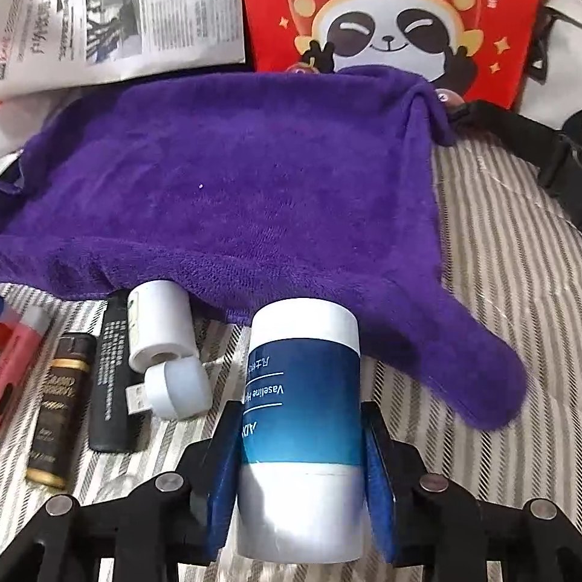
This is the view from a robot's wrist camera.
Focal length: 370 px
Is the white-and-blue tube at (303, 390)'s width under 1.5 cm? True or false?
False.
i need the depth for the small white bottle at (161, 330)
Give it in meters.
Approximately 0.137 m.
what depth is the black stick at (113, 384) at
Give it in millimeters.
Approximately 143 mm.
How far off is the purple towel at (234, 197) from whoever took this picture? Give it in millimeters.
Approximately 213 mm.
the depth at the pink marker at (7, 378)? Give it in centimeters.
Approximately 14.8 cm.
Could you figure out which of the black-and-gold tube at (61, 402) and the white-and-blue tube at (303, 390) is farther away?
The black-and-gold tube.
